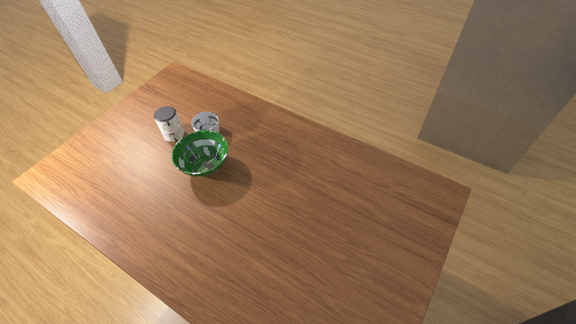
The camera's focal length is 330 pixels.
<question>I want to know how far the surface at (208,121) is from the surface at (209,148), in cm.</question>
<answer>about 14.3 centimetres</answer>
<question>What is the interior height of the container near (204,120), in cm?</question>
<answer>about 5.0 centimetres</answer>
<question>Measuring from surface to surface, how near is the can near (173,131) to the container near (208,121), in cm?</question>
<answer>about 3.8 centimetres</answer>
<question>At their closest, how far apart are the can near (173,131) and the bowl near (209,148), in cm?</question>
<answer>about 6.8 centimetres</answer>
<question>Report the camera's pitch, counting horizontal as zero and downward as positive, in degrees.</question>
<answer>about 53°</answer>
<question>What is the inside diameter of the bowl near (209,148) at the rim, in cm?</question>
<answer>about 17.1 centimetres</answer>
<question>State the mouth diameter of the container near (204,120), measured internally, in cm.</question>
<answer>about 9.1 centimetres</answer>
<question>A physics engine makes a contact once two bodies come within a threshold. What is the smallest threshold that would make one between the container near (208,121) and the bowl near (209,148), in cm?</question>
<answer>about 2.4 centimetres</answer>
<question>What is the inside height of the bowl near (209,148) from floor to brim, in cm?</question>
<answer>about 7.2 centimetres</answer>
